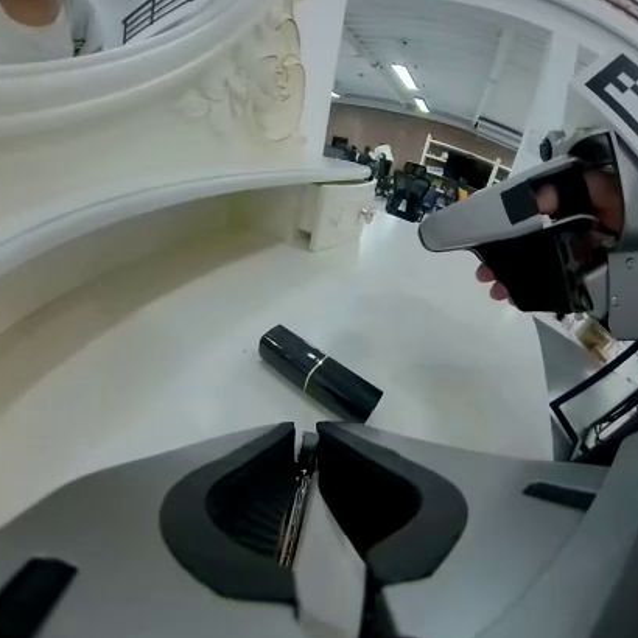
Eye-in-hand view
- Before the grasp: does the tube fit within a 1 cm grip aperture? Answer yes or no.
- no
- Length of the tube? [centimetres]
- 7 cm
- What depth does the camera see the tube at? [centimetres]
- 12 cm
